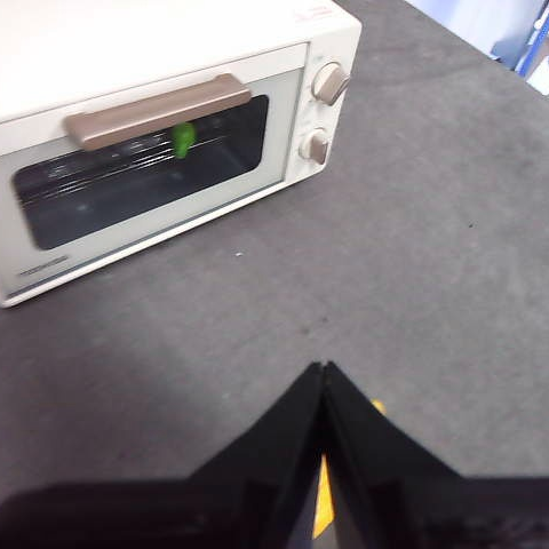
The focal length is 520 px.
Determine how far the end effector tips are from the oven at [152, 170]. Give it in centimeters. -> 36.8
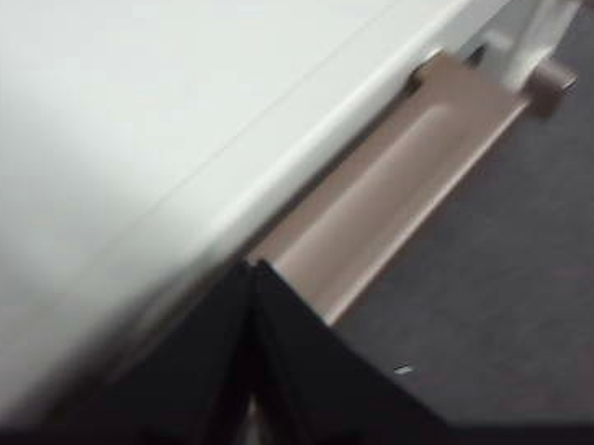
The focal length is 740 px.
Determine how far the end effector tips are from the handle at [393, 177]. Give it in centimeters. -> 6.4
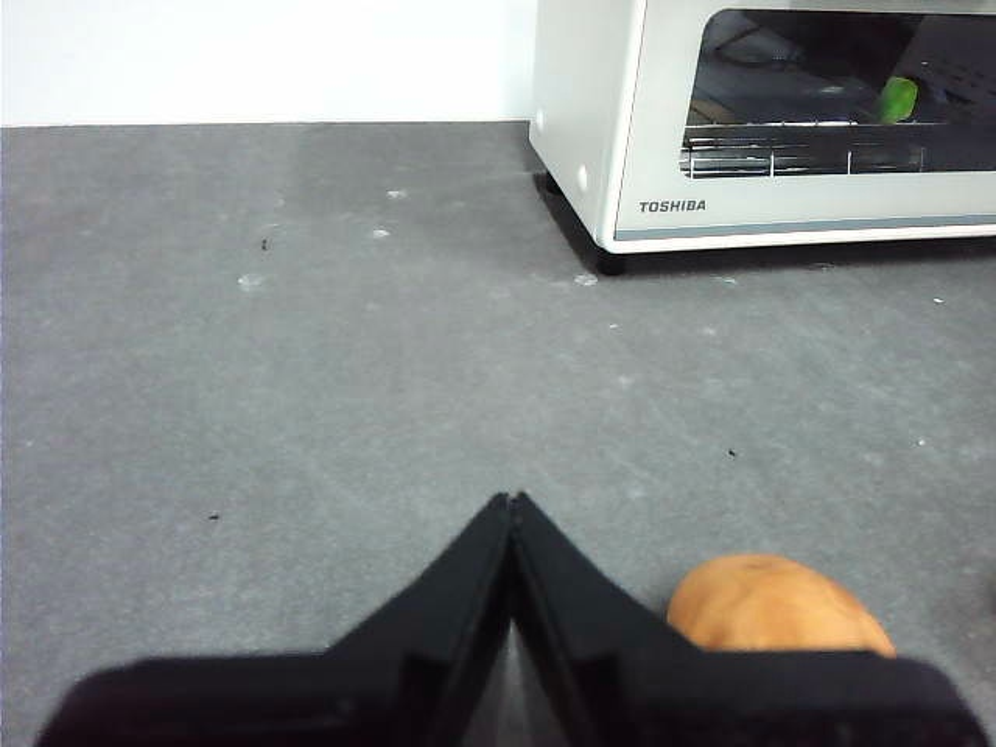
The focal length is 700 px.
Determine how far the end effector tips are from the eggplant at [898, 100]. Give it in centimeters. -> 40.9
